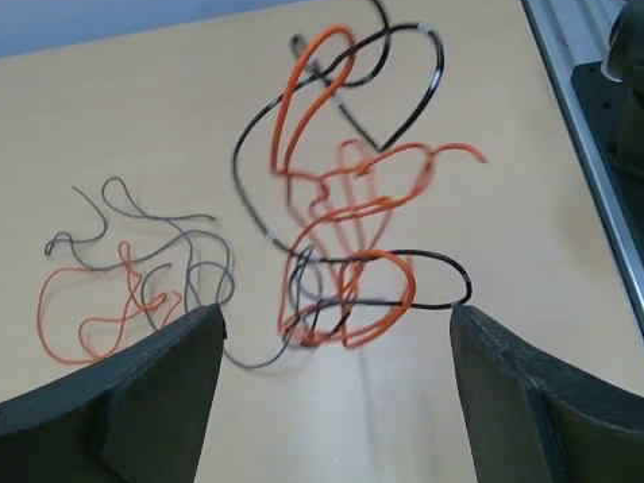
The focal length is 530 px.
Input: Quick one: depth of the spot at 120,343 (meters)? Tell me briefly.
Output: I'd estimate 0.384 m.
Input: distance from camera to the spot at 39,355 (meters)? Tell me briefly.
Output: Depth: 0.393 m.
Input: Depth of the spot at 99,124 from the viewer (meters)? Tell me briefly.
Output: I'd estimate 0.519 m.
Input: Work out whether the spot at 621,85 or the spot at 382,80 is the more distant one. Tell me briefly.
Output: The more distant is the spot at 382,80.
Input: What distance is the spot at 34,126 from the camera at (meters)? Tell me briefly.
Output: I'd say 0.538 m.
